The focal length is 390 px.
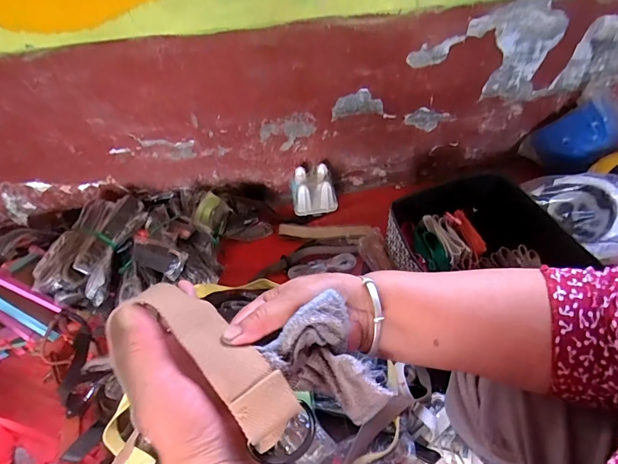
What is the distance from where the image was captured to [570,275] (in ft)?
1.041

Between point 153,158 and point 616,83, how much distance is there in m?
1.278

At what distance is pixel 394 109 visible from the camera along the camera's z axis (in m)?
1.052

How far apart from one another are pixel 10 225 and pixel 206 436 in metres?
1.257

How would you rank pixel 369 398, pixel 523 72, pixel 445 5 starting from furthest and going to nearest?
1. pixel 523 72
2. pixel 445 5
3. pixel 369 398

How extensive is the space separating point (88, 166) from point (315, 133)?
621mm

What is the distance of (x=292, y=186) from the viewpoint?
3.803ft

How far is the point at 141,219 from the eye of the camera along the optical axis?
1027 millimetres

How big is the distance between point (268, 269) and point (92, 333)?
42.7cm

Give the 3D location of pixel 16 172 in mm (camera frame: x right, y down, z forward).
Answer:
(-783, -158, 1053)

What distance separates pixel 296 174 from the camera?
111.3cm

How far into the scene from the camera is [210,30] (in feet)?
2.871

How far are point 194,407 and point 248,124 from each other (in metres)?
0.891

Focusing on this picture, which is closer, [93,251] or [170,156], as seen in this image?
[93,251]

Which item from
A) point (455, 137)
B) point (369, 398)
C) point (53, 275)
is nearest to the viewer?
point (369, 398)

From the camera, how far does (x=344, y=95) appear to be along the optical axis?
100.7cm

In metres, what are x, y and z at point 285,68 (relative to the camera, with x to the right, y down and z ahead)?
(-0.055, -0.390, 0.940)

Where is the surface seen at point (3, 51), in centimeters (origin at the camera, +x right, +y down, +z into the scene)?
(-64.3, -38.0, 82.9)

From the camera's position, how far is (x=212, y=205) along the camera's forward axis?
1.062 meters

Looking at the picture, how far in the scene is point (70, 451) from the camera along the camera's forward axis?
0.713 meters

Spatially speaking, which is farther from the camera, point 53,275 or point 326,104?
point 326,104

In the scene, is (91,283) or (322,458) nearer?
(322,458)

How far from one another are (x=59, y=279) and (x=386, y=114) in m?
0.875
